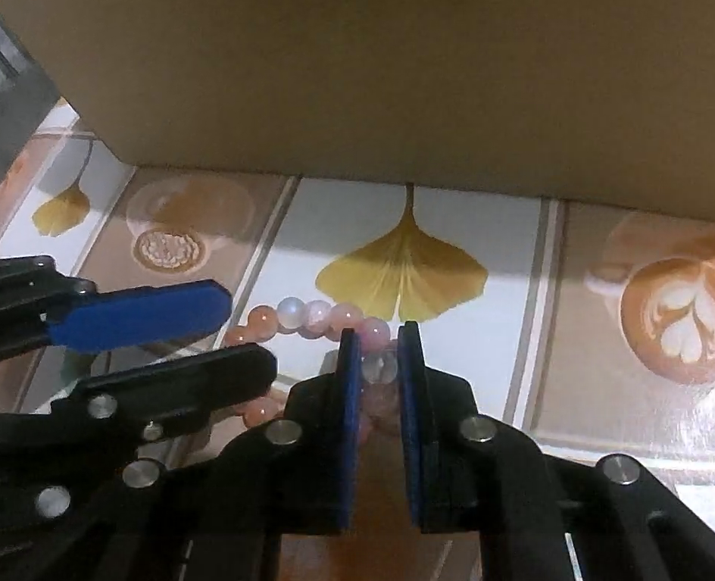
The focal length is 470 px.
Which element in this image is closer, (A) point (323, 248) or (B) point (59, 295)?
(B) point (59, 295)

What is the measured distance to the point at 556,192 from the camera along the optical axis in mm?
135

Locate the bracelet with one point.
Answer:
[316, 315]

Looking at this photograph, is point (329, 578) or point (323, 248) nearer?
point (329, 578)

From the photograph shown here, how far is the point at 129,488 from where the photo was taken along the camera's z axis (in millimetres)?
68

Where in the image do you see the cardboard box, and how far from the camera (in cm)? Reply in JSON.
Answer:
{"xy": [456, 30], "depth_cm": 9.0}

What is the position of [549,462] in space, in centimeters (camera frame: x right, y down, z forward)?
(3.4, 3.2, 7.5)

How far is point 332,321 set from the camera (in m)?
0.140

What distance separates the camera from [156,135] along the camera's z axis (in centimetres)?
17.7

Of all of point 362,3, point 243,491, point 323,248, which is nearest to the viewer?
point 243,491

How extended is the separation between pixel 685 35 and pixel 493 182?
0.079 m

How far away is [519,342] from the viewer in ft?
0.409

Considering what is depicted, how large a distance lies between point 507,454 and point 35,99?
7.058ft

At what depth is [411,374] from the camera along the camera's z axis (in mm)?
100

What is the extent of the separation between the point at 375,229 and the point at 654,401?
103 mm

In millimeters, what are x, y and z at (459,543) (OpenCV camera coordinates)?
(25, 66, 106)

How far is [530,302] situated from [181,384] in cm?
9.7

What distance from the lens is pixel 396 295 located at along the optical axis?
0.142 meters

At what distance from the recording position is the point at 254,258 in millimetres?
165
